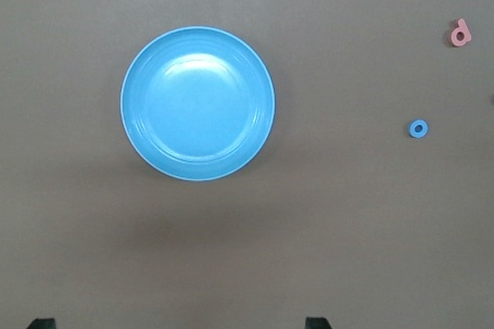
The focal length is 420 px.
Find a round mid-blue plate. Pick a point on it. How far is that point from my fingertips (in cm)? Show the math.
Where the fingertips would meet: pixel (182, 326), depth ≈ 16.4 cm
Round mid-blue plate: pixel (197, 95), depth ≈ 55.3 cm
Ahead = object depth − fingertip depth = 55.3 − 16.4 = 38.9 cm
Right of the fingertips ≈ -0.5 cm
Down from the fingertips ≈ -15.7 cm
Total distance = √(ahead² + right² + down²) = √(38.9² + (-0.5)² + (-15.7)²) = 42.0 cm
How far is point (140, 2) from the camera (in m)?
0.530
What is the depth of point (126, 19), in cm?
53.4
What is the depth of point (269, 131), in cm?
57.4
